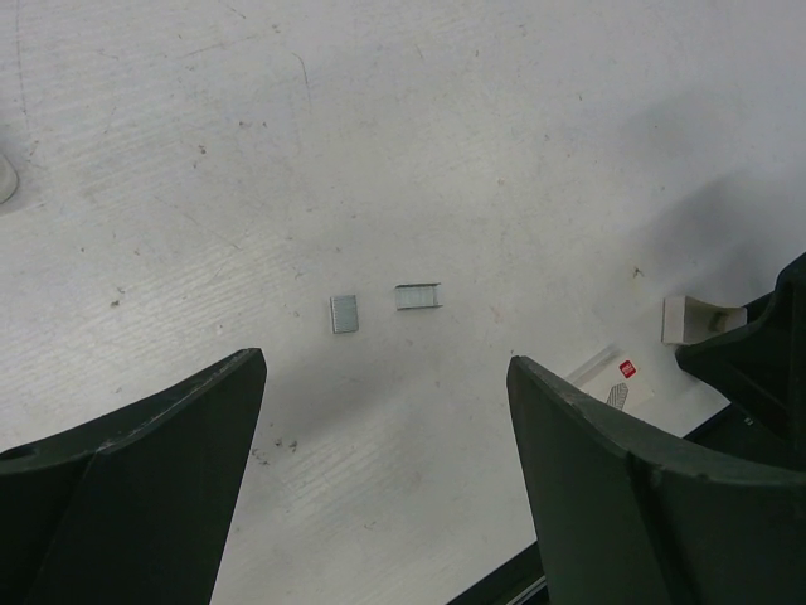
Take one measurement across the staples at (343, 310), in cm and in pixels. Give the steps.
Real size ~ 1.9 cm
Edges: (343, 295), (345, 333)
Apparent size = sqrt((345 - 343)**2 + (333 - 295)**2) = 38 px
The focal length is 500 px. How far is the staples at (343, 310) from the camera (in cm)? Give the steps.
Depth = focal length * real size / apparent size = 500 * 1.9 / 38 = 25.0 cm
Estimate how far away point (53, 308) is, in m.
0.222
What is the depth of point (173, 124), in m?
0.242
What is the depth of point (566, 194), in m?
0.299
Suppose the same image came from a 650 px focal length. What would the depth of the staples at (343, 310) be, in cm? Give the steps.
Depth = focal length * real size / apparent size = 650 * 1.9 / 38 = 32.5 cm
